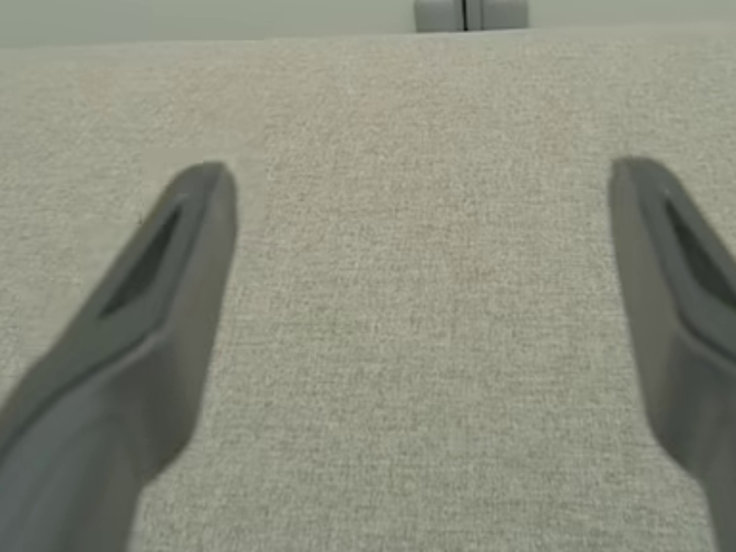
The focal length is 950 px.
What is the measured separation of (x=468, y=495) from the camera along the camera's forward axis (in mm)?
286

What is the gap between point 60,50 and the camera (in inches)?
21.65

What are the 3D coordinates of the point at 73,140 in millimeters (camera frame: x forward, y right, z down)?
(454, -142, -65)

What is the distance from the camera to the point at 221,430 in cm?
31.2

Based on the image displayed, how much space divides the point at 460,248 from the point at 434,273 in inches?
0.65

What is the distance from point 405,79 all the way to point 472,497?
0.244 meters

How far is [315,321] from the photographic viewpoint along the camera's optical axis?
13.42 inches

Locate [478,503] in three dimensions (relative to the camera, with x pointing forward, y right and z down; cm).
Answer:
(28.5, 3.2, 6.4)

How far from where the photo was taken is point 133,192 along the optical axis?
0.411 m

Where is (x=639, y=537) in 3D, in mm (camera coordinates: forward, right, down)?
(273, 74, 71)

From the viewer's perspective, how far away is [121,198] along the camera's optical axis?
408mm

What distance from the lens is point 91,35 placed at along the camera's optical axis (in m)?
0.932

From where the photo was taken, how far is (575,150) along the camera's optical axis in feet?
1.315

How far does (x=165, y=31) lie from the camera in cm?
91.0
